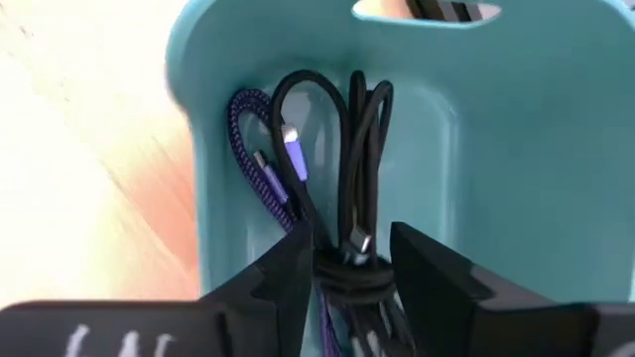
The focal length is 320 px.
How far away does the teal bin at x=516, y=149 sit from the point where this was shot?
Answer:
roughly 14.0 cm
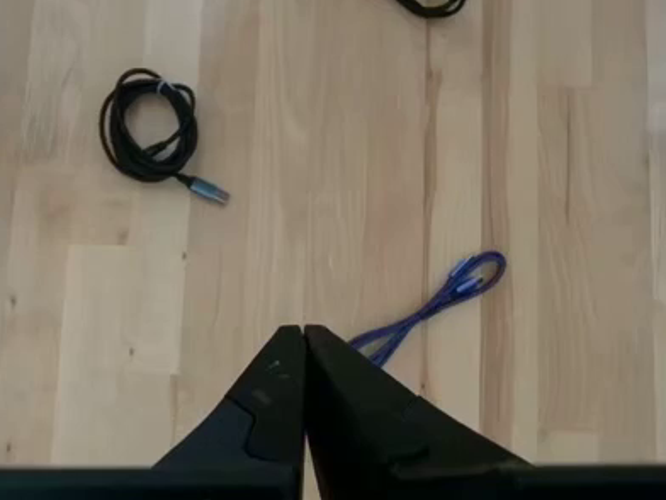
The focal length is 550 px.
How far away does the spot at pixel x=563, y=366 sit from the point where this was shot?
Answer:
roughly 45.6 cm
